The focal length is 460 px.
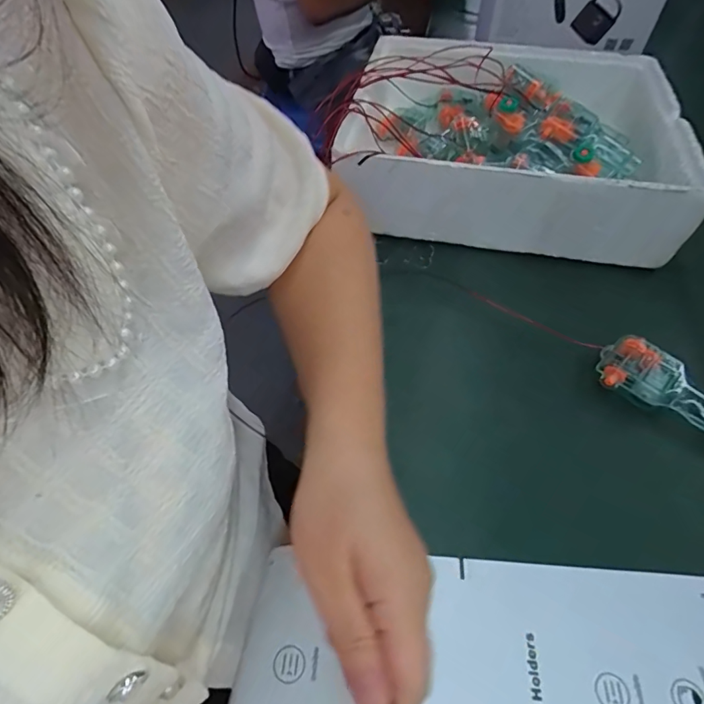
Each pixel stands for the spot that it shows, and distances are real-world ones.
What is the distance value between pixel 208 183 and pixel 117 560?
0.18 m

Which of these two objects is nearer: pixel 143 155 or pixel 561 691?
pixel 143 155

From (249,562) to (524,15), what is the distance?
749 mm

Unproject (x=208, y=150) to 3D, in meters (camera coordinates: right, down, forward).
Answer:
(-0.070, -0.099, 0.226)

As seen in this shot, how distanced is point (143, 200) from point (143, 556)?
0.518 ft

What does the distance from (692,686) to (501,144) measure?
0.52m

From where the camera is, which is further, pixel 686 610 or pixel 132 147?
pixel 686 610

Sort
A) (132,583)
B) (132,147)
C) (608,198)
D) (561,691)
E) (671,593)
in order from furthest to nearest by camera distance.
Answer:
(608,198) > (671,593) > (561,691) > (132,583) > (132,147)

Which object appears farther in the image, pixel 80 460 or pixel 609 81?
pixel 609 81

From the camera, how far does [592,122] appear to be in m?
0.52

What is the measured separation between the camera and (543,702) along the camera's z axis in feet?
0.94

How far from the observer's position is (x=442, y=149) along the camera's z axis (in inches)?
22.73

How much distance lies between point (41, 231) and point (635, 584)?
399 millimetres

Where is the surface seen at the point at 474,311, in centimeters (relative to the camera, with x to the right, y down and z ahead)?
(12.4, -4.1, 46.4)

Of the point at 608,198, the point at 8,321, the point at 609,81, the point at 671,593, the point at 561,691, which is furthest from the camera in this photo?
the point at 609,81

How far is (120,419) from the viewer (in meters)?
0.20

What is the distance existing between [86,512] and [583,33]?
0.83m

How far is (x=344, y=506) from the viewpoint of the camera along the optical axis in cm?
22.6

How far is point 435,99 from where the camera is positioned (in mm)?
624

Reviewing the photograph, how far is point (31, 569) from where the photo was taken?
184 mm

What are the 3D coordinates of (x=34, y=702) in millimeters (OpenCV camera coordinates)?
(-118, 130, 175)

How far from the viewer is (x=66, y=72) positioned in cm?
17.5

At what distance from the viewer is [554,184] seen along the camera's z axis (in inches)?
17.37
